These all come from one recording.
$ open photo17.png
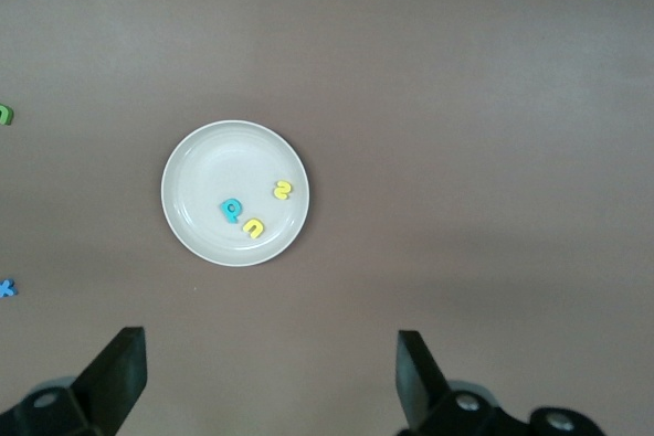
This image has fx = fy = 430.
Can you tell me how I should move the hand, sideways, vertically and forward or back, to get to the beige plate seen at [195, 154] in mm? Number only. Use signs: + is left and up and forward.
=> (130, 52, 423)
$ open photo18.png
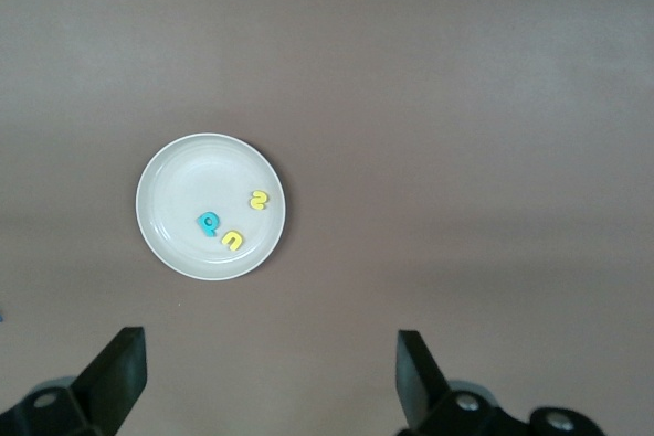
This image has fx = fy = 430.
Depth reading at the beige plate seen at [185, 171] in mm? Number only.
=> 573
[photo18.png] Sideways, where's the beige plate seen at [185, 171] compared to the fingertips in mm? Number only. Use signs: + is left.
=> 144
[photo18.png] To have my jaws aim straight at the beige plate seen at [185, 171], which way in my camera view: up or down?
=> up
